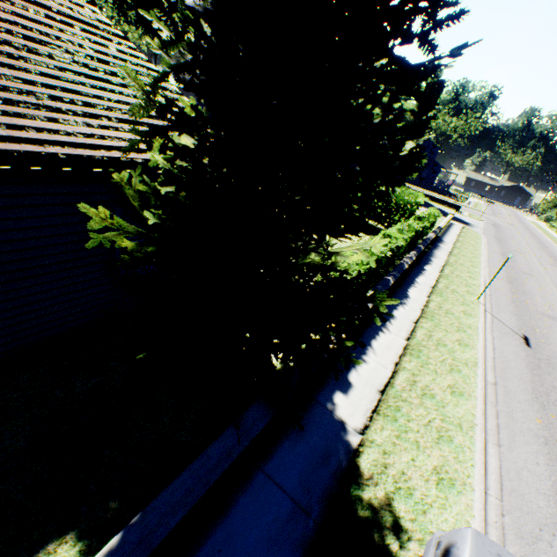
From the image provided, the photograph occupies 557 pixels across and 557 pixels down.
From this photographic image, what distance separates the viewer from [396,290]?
11325 millimetres

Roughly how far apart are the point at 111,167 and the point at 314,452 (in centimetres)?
574

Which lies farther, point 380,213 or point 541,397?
point 541,397

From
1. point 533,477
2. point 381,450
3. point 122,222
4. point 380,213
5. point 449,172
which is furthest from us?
point 449,172

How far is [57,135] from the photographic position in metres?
3.89

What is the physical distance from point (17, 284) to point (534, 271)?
28.8 metres

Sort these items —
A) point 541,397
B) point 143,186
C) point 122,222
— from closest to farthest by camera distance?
point 122,222
point 143,186
point 541,397

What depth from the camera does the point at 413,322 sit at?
31.2 feet

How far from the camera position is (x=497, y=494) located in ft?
16.9

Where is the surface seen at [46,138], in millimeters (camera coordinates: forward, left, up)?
(3766, 3117, 1877)

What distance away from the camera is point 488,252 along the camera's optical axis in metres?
22.9

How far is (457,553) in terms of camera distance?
10.3 feet

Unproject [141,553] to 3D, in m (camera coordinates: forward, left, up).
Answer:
(2.74, 1.33, -2.67)

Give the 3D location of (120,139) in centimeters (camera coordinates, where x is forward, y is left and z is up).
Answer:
(458, 258, 226)

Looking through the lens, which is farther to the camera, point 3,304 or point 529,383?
point 529,383

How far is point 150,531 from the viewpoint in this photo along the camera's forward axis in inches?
112

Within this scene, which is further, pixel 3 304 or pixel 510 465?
pixel 510 465

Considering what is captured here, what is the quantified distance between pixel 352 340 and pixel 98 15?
884cm

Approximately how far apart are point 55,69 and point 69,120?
0.90 meters

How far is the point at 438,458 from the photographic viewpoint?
533 cm

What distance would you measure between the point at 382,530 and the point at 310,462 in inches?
50.3

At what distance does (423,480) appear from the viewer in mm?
4866

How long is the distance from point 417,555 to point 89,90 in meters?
8.49
